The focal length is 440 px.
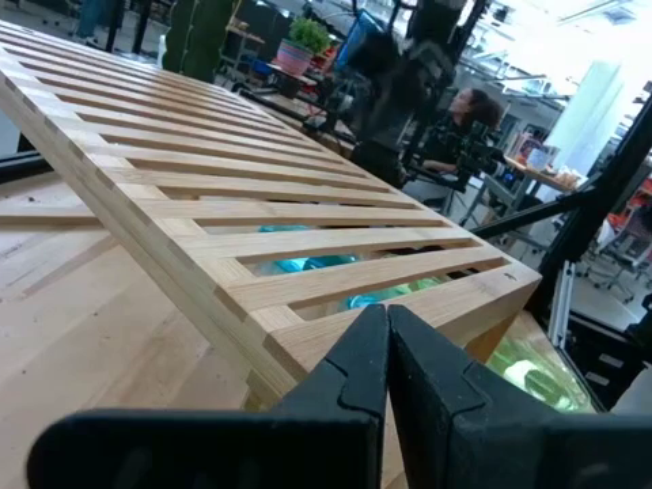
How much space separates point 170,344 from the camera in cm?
35.5

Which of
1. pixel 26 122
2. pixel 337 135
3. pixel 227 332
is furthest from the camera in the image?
pixel 337 135

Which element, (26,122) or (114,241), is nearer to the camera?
(26,122)

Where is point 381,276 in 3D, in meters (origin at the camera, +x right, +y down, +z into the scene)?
(0.024, 0.013, 0.185)

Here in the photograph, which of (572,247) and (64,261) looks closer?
(64,261)

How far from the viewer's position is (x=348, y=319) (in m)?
0.140

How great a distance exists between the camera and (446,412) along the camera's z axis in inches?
2.36

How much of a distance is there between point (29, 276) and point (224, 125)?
204 millimetres

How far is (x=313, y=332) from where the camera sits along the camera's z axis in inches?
4.99

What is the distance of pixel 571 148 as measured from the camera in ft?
14.970

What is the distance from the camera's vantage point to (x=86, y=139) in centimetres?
19.2

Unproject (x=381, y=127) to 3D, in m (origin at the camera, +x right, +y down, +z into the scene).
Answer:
(0.073, -0.153, 0.572)

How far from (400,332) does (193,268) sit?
7.5 centimetres

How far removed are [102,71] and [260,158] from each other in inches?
5.39

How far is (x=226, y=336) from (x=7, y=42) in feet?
0.896

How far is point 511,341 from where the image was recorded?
0.621 m

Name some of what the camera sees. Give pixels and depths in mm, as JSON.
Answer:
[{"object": "slats", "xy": [185, 204], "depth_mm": 172}]

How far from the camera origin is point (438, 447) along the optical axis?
6.4cm
